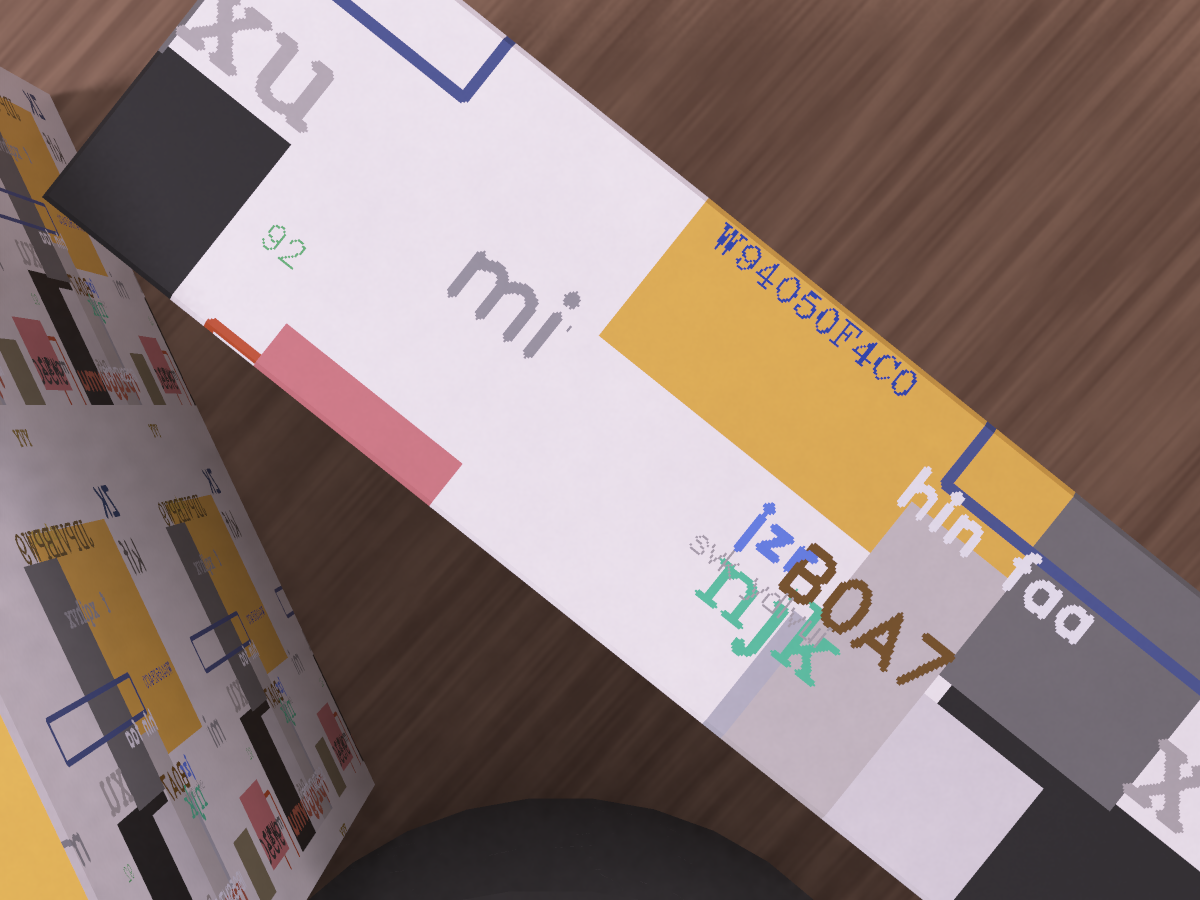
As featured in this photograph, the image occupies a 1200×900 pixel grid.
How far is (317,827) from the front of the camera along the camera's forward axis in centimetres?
37.0

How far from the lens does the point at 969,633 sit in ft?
0.917

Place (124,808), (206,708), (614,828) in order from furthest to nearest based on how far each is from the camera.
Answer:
(614,828) → (206,708) → (124,808)

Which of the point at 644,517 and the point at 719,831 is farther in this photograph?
the point at 719,831

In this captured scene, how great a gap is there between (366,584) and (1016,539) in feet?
0.650

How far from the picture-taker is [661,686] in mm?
280

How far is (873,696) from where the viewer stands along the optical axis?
0.918 ft

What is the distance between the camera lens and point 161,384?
16.30 inches

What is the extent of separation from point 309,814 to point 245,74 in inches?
6.01

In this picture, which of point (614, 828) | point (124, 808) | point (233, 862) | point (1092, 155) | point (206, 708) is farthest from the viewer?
point (1092, 155)

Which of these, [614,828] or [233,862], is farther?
[614,828]

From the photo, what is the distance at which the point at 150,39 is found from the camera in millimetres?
439

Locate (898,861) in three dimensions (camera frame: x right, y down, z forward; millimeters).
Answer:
(43, 59, 280)

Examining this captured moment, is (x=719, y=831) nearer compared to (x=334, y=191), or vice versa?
(x=334, y=191)

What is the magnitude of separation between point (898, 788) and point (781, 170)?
0.638 ft

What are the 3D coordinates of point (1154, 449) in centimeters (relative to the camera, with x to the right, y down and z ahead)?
(12.5, 0.0, 44.1)

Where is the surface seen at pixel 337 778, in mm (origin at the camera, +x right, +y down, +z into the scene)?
(-55, 69, 406)

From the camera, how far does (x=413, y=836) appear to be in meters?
0.432

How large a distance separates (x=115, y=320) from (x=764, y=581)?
177mm

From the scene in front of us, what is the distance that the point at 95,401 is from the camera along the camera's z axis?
0.353 metres

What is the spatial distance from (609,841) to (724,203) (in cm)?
14.4

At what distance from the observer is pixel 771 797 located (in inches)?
17.42
